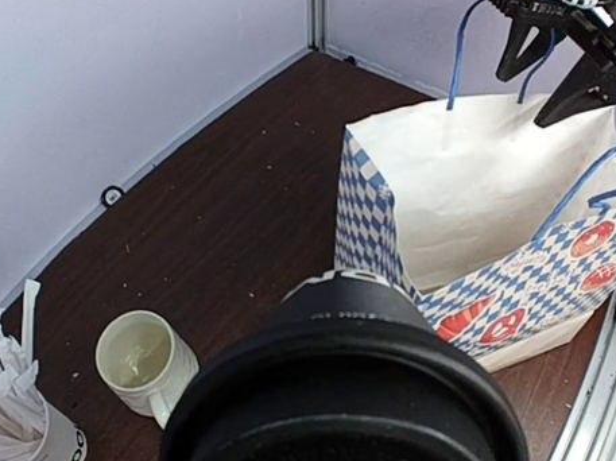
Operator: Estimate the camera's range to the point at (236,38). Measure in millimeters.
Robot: Close to 774 millimeters.
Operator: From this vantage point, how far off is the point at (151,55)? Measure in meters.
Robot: Looks like 0.643 meters.
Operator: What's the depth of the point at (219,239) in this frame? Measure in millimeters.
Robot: It's roughly 620 millimeters from the lens.
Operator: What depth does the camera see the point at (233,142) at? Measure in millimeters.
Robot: Its depth is about 741 millimeters.
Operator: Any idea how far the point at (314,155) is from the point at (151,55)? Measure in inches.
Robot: I get 11.9 inches.
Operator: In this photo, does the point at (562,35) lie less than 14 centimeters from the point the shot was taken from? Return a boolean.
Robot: False
